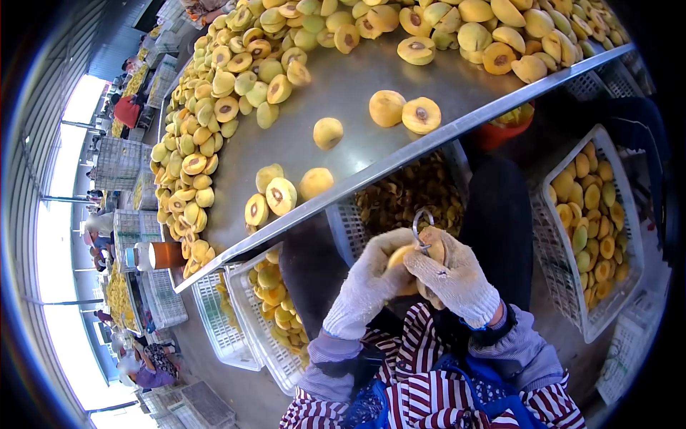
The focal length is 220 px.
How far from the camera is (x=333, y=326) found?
25.8cm

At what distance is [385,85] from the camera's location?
0.36m

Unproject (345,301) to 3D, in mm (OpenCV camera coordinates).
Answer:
(3, 112, 260)

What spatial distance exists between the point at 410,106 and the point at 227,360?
116.3 centimetres

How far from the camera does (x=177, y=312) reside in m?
1.33

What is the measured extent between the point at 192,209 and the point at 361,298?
562 mm

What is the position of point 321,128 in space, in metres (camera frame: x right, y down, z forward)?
(-0.039, -0.153, 0.386)

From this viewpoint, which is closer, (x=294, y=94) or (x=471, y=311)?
(x=471, y=311)

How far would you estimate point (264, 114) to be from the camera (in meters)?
0.46

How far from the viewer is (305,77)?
0.42 meters

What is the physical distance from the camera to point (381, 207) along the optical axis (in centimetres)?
67.7

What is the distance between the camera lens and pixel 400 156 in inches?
11.81

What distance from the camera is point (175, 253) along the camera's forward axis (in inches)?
25.53

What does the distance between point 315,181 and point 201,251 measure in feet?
1.41

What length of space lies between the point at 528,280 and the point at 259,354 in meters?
0.86

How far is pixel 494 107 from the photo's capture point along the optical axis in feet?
0.79

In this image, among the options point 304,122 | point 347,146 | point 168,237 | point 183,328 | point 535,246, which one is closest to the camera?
point 347,146

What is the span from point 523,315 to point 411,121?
328 mm

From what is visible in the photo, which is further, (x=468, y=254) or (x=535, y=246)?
(x=535, y=246)

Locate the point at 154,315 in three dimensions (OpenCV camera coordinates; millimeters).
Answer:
(-1752, 975, 1303)

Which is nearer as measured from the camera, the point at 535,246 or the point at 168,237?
the point at 535,246

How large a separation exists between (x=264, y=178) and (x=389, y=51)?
1.234 feet

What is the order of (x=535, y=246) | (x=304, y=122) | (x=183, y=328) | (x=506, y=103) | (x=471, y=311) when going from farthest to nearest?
(x=183, y=328)
(x=535, y=246)
(x=304, y=122)
(x=506, y=103)
(x=471, y=311)
